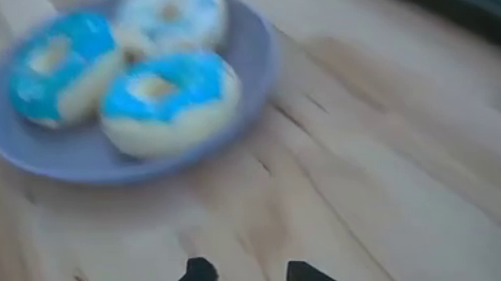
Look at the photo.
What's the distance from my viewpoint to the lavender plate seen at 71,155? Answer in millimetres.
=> 264 millimetres
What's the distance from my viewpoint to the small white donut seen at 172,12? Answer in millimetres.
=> 292 millimetres
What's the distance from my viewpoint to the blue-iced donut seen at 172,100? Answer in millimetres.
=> 228 millimetres
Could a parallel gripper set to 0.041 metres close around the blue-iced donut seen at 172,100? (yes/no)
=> No
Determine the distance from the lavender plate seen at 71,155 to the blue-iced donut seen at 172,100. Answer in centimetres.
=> 7.8 centimetres
